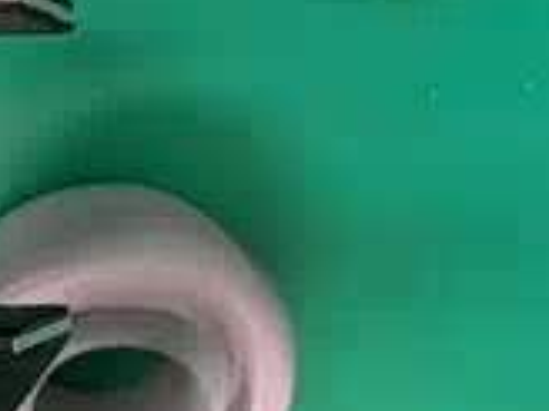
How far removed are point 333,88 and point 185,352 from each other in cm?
10.0

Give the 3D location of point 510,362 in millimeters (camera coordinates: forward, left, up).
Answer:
(310, -104, -69)

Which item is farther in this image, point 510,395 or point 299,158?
point 510,395

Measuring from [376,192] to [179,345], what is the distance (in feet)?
0.296

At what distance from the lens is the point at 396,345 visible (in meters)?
0.287

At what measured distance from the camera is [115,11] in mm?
222

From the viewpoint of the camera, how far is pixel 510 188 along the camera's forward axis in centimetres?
28.5

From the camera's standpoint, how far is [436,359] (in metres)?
0.296

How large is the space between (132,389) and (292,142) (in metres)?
0.097

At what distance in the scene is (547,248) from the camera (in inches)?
11.82

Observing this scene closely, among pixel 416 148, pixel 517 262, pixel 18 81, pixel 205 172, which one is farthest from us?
pixel 517 262

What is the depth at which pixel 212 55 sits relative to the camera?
234 millimetres

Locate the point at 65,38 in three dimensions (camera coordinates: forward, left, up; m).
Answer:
(0.221, 0.061, 0.050)

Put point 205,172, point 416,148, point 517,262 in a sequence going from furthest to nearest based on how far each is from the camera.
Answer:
point 517,262 > point 416,148 > point 205,172

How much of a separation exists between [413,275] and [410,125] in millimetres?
60

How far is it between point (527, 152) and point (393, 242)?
6.8cm

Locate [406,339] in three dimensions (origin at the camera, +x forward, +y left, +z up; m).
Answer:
(0.288, -0.053, -0.054)

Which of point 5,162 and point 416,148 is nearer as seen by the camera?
point 5,162

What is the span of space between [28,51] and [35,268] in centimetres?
6.3

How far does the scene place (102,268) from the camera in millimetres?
210

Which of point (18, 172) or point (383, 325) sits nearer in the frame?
point (18, 172)

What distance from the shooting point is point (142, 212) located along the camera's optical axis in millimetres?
225

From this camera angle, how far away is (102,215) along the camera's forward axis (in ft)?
0.723
